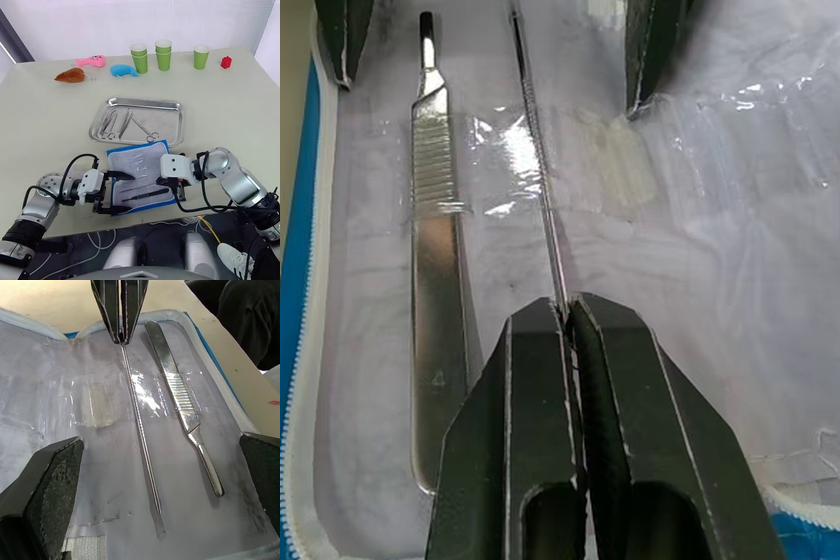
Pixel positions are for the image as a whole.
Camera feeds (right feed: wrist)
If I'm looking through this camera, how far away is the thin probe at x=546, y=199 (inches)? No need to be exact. 5
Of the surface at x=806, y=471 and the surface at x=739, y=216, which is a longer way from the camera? surface at x=739, y=216
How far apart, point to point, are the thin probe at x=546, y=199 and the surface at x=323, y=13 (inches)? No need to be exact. 3
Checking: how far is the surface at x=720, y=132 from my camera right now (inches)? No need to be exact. 6
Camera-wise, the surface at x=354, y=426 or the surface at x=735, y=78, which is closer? surface at x=354, y=426
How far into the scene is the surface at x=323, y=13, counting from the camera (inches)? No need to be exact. 5
